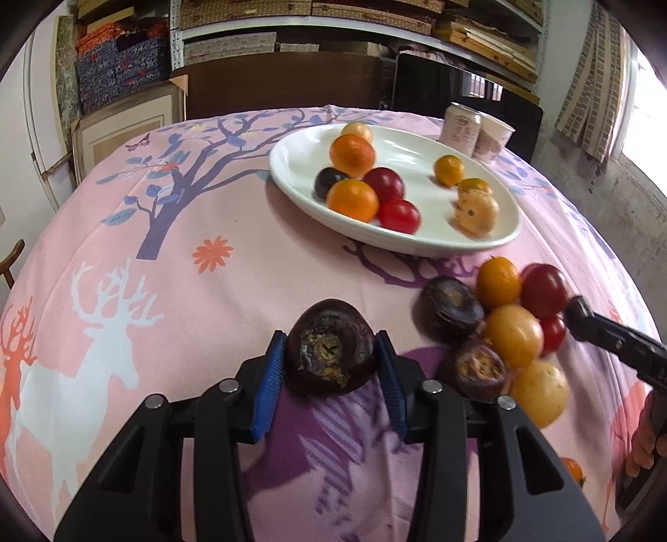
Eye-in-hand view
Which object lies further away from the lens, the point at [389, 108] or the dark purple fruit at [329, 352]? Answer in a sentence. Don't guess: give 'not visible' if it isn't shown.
In this photo, of the point at [389, 108] and the dark purple fruit at [329, 352], the more distant one is the point at [389, 108].
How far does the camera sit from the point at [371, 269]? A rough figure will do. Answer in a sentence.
In this image, the depth of the point at [371, 269] is roughly 0.18 m.
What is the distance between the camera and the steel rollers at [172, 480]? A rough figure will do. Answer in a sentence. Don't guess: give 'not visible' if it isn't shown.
not visible
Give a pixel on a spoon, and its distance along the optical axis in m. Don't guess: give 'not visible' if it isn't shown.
not visible
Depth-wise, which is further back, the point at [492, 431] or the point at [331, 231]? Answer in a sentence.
Comparing how far the point at [492, 431] and the point at [331, 231] are from the camera, the farther is the point at [331, 231].
